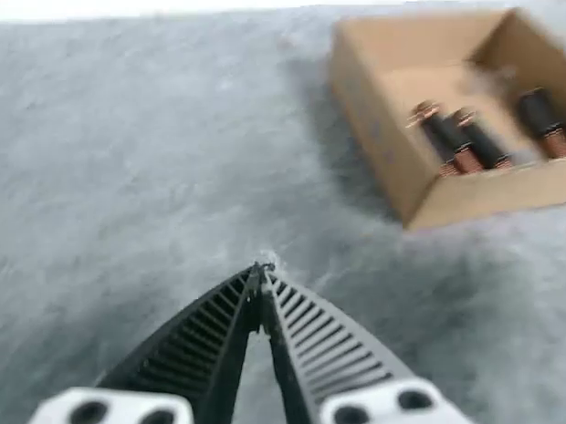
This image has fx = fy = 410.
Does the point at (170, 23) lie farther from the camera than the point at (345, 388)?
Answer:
Yes.
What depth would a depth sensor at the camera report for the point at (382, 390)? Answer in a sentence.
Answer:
As far as I can tell, the point at (382, 390) is 76 mm from the camera.
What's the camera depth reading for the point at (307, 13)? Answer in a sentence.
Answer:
The range from the camera to the point at (307, 13) is 399 mm.
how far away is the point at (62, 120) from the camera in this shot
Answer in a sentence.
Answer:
In camera coordinates, the point at (62, 120) has a depth of 291 mm.
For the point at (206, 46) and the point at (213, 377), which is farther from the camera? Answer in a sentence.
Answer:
Looking at the point at (206, 46) and the point at (213, 377), the one further back is the point at (206, 46).
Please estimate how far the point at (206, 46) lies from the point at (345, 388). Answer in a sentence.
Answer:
The point at (206, 46) and the point at (345, 388) are 339 mm apart.
